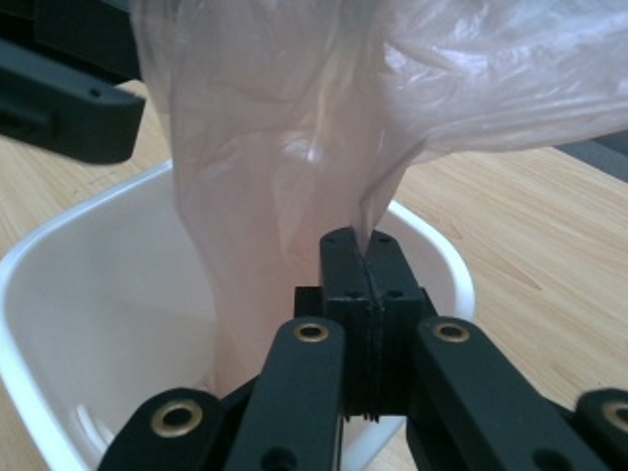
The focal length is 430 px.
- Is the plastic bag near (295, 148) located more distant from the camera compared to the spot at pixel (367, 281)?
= Yes.
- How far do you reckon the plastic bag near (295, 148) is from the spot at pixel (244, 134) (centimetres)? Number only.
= 1.7
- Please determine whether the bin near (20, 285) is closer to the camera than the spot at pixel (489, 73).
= No.
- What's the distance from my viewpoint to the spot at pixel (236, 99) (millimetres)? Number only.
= 126
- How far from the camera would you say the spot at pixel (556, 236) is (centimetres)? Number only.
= 36.9
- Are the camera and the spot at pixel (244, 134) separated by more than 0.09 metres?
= Yes.
